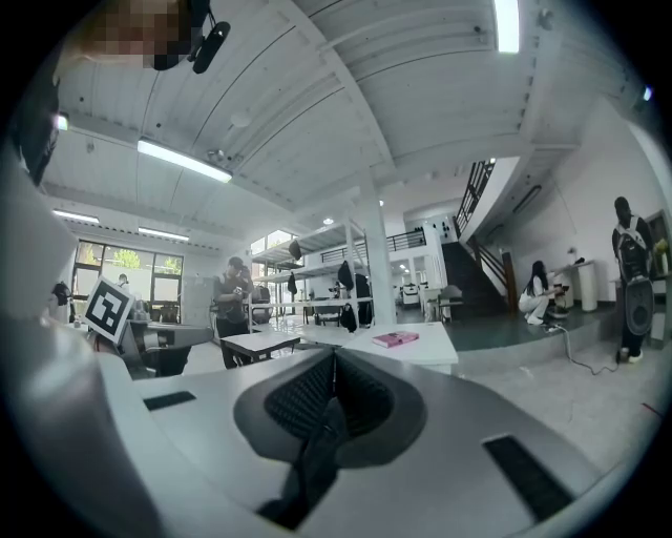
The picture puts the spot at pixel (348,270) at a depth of 152 centimeters.
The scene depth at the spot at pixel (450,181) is 565 centimeters.
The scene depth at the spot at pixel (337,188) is 238 centimeters.
